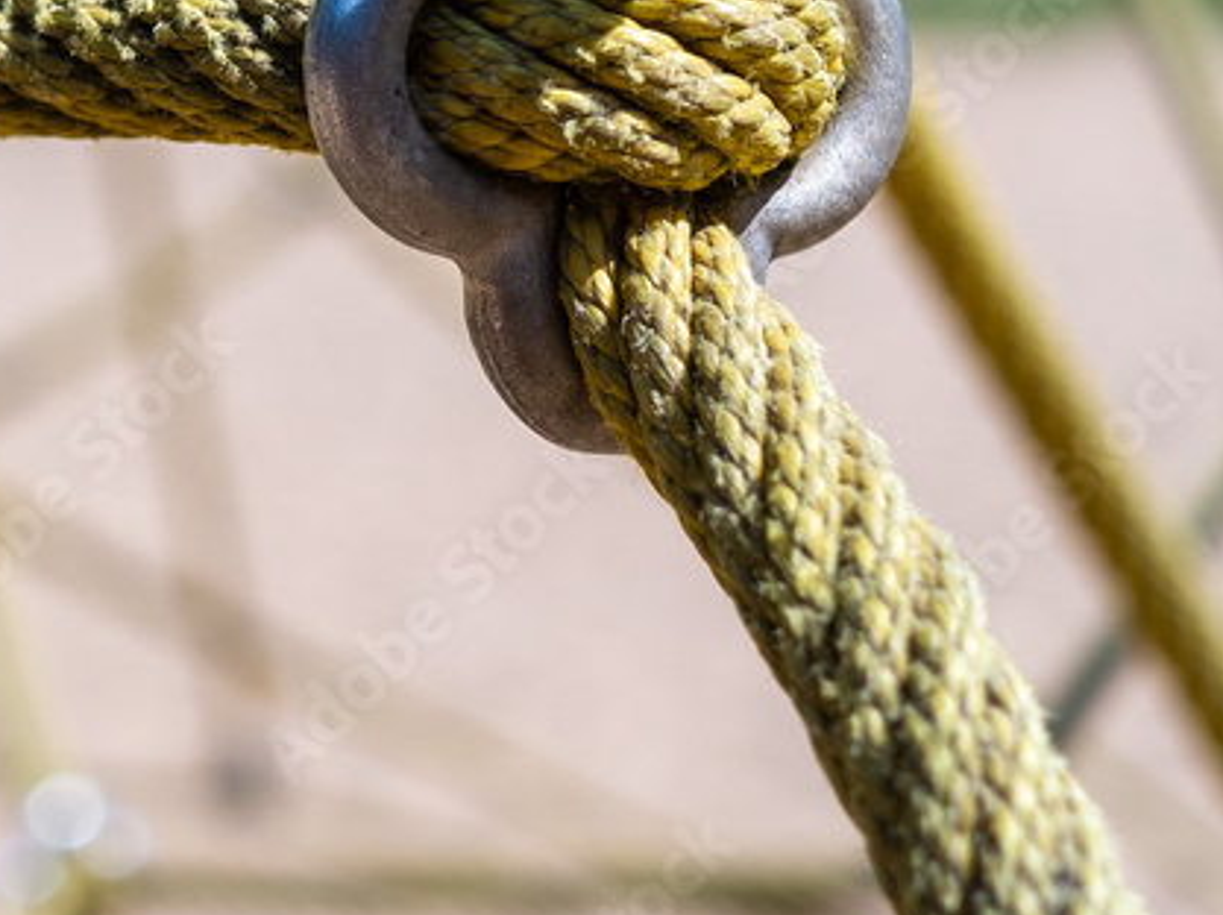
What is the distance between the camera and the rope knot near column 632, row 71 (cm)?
30.8

